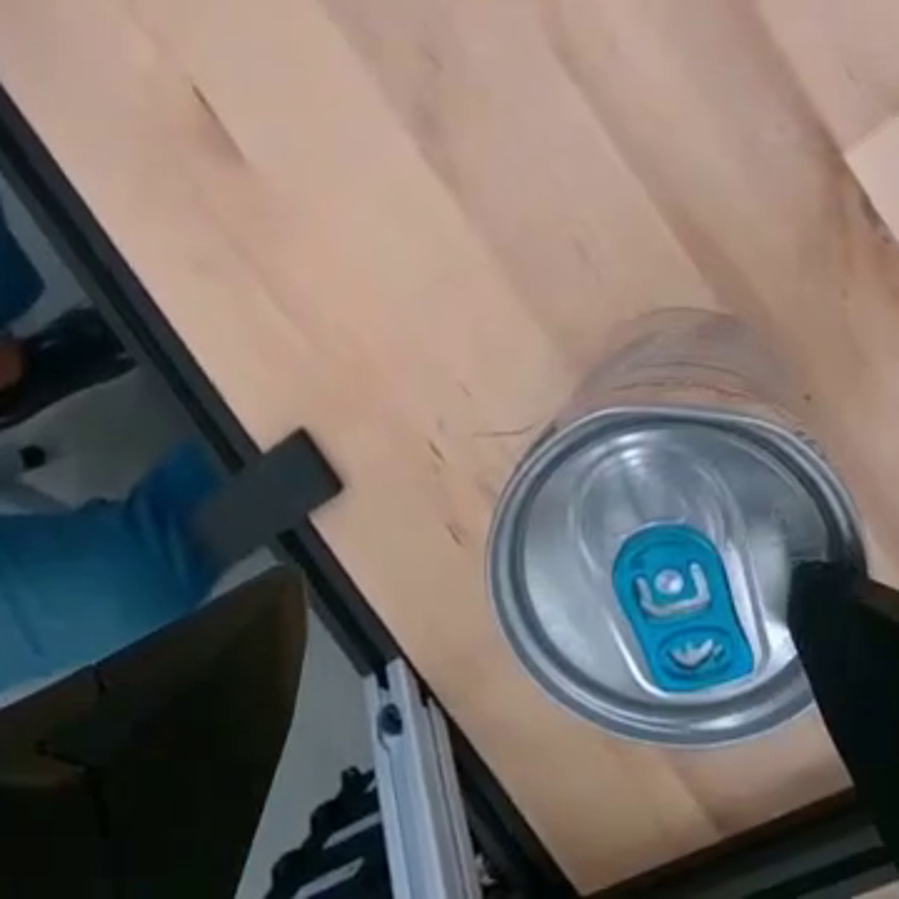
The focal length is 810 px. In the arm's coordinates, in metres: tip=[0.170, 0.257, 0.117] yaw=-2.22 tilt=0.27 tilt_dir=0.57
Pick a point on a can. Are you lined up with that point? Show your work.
Can: pixel (673, 498)
Where the gripper would land: (572, 570)
Offset right in the picture ~ 0.014 m
Offset up in the picture ~ 0.012 m
Picture right, in the arm's axes = (cos(yaw), sin(yaw)) = (cos(-2.22), sin(-2.22)) = (-0.605, -0.797)
Picture up, in the arm's axes = (-sin(yaw), cos(yaw)) = (0.797, -0.605)
Move = offset right * picture right + offset up * picture up = 0.014 * (-0.605, -0.797) + 0.012 * (0.797, -0.605) = (0.001, -0.018) m
Target = tip + move = (0.170, 0.257) + (0.001, -0.018) = (0.171, 0.239) m
Distance to move = sqrt(0.001**2 + (-0.018)**2) = 0.018 m
Lined up (within 0.02 m)? 0.018 < 0.02, so yes
